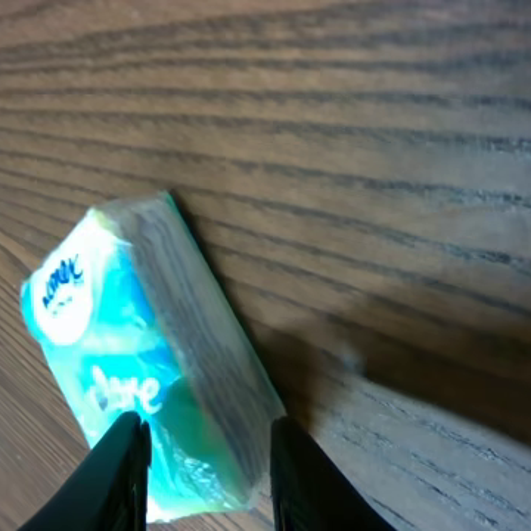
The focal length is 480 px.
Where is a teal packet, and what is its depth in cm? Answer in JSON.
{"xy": [132, 323], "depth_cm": 10.3}
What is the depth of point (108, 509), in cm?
6.3
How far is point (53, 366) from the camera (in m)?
0.127
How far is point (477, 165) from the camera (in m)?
0.080
